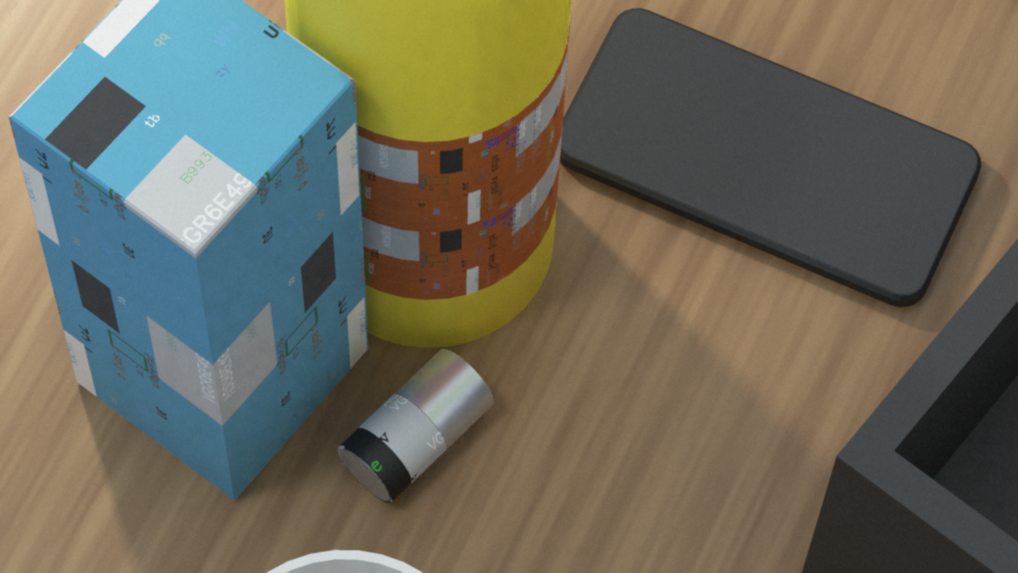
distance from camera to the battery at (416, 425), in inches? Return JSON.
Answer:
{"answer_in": 42.7}
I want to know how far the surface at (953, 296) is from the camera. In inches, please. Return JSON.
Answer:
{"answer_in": 44.8}
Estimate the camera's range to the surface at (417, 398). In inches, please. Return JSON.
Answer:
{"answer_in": 42.9}
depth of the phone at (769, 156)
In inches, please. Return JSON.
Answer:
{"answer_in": 45.3}
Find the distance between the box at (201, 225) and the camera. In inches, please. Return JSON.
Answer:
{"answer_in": 36.4}
